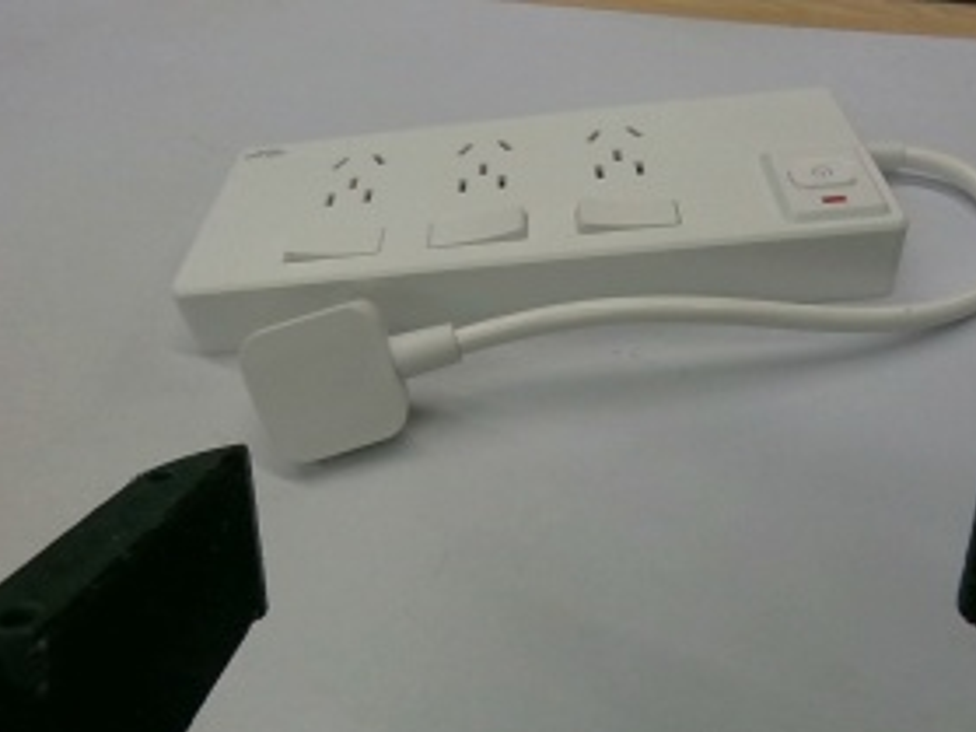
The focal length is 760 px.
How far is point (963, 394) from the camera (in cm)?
19.4
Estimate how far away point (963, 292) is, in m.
0.211
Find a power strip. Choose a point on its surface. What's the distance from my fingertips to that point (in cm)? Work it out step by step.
Where the fingertips would meet: at (601, 464), depth ~ 11.2 cm
Power strip: at (718, 197), depth ~ 22.4 cm
Forward = object depth - fingertip depth = 22.4 - 11.2 = 11.2 cm
Right of the fingertips ~ 4.4 cm
Down from the fingertips ~ -7.2 cm
Total distance = sqrt(forward**2 + right**2 + down**2) = sqrt(11.2**2 + 4.4**2 + (-7.2)**2) = 14.0 cm
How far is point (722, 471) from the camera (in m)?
0.186
